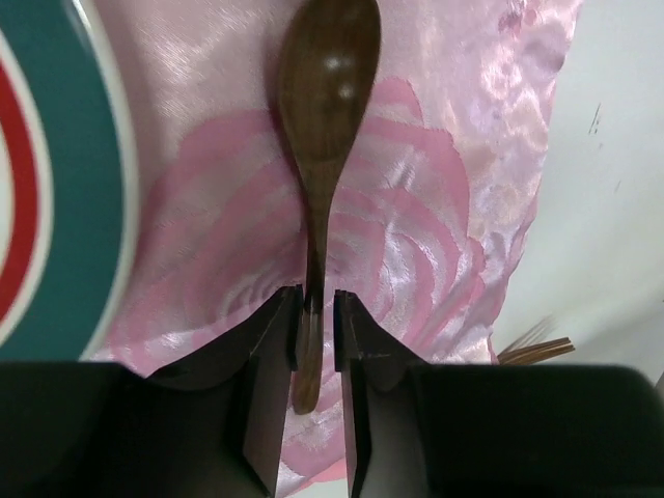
what depth is the dark wooden spoon at (324, 93) at
The camera is 0.113m from the dark wooden spoon at (324, 93).
Give me the range from the camera to the point at (342, 83).
About 0.114m from the camera.
Please tell me the depth of the pink cloth at (425, 208) as seen from the camera.
The depth is 0.162m.
Length of the straight line joining the point at (82, 119) and the point at (324, 271)?
0.087m or so.
Give me the depth of the point at (141, 150).
About 0.108m from the camera.
